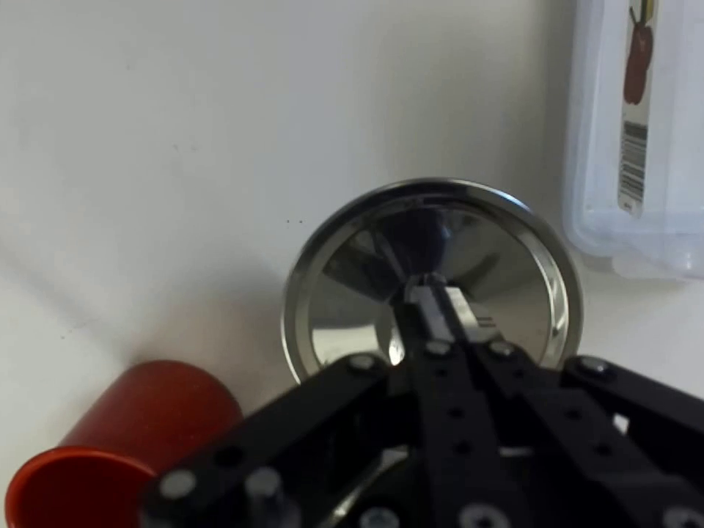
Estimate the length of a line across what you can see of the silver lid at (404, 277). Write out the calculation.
Physical span ≈ 9.4 cm
Edge pixels: (288, 284), (573, 268)
Apparent span = √((573 − 288)² + (284 − 268)²) = 285 px
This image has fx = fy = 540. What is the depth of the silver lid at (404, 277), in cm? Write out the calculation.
Depth = focal length × physical span / apparent span = 540 × 9.4 / 285 = 17.8 cm
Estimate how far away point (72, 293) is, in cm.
28.2
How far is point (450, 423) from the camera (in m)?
0.10
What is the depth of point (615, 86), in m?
0.21
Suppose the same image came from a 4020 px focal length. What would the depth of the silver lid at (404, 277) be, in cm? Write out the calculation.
Depth = focal length × physical span / apparent span = 4020 × 9.4 / 285 = 132.6 cm
